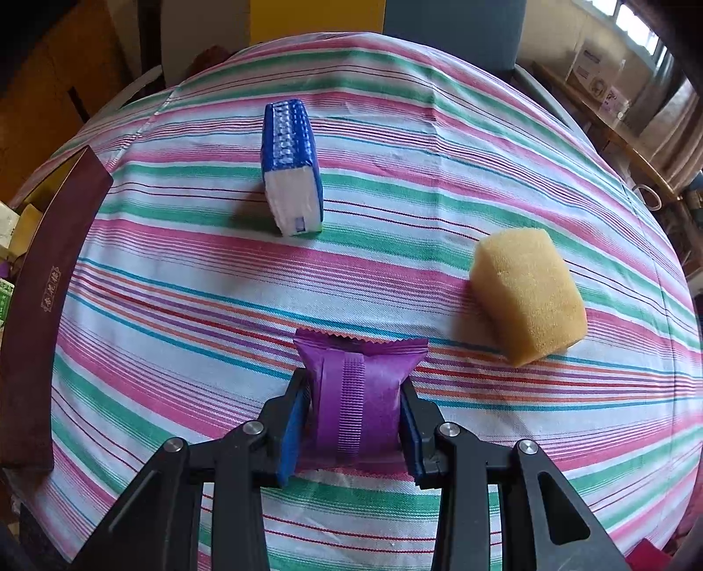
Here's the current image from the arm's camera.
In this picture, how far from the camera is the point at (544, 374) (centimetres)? 12.2
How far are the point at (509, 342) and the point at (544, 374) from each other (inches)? 1.6
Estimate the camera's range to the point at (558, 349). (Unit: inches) 3.8
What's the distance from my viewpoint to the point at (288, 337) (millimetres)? 128
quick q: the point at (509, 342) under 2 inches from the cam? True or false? false
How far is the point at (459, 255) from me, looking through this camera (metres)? 0.149
